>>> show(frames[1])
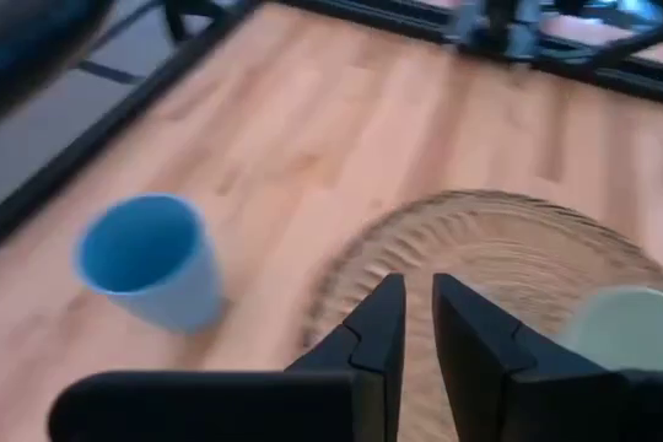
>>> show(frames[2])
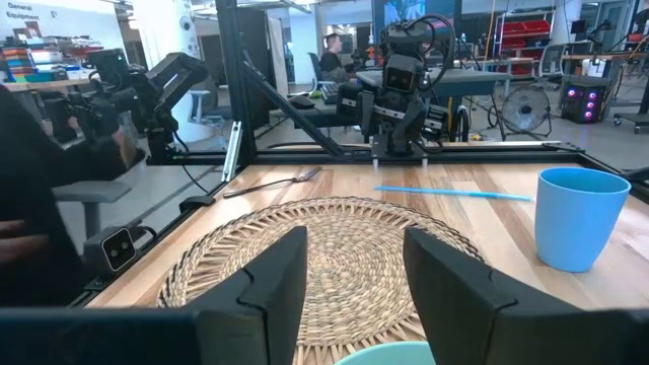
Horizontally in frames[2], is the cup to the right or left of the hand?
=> right
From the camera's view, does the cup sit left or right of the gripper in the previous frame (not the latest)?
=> left
